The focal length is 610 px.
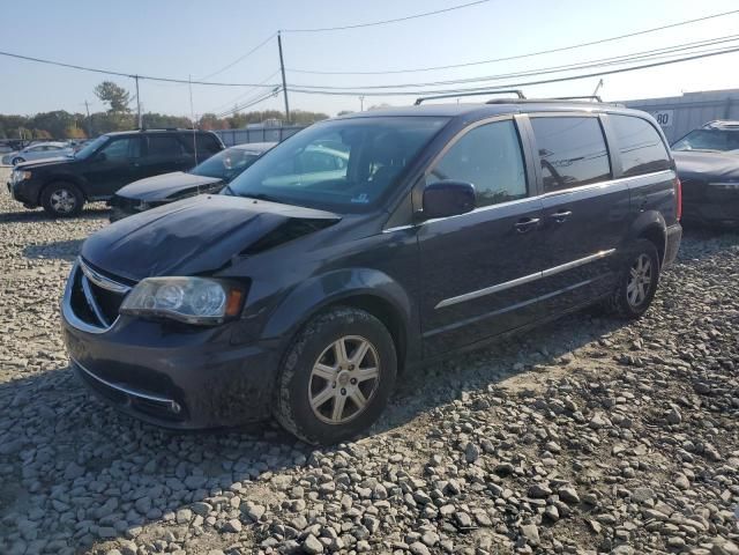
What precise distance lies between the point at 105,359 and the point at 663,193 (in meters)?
4.79

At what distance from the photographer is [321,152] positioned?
4.35m

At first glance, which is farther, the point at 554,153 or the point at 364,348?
the point at 554,153

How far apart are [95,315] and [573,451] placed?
2.69 metres

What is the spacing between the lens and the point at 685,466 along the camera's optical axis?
127 inches

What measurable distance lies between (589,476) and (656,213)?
3087 mm

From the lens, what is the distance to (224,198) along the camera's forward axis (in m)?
4.01

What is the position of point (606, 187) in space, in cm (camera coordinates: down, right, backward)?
(-71, 188, -488)

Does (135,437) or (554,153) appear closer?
(135,437)

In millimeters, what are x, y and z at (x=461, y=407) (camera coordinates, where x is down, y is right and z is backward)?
(814, 575, -3850)

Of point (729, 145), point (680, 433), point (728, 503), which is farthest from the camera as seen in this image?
point (729, 145)

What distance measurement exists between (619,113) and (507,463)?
346cm

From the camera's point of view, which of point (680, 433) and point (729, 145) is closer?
point (680, 433)

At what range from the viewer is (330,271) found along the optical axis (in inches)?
125

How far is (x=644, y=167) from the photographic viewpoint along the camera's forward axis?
5.40 metres

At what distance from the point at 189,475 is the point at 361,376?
1011 millimetres

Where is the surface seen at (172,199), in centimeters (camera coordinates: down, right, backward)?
(-111, -279, -872)

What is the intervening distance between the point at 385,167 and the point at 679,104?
2314 cm

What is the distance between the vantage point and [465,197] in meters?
3.45

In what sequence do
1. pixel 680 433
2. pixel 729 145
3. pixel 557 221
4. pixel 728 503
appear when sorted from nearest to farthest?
pixel 728 503 < pixel 680 433 < pixel 557 221 < pixel 729 145

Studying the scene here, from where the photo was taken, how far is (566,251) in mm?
4551

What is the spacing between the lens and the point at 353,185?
3748 millimetres

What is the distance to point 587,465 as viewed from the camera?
10.6 ft
